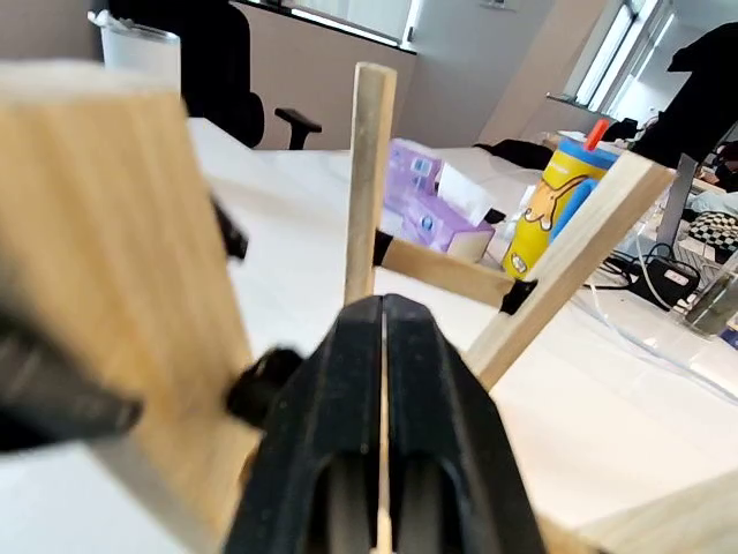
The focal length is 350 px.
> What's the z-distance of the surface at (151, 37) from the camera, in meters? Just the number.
0.413
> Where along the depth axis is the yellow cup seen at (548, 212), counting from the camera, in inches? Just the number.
18.7
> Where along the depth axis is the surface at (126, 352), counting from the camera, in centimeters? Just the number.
8.5
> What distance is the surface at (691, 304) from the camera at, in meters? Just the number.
0.598
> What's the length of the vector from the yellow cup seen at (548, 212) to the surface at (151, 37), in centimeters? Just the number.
54.0
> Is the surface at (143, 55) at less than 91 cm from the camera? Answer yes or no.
yes
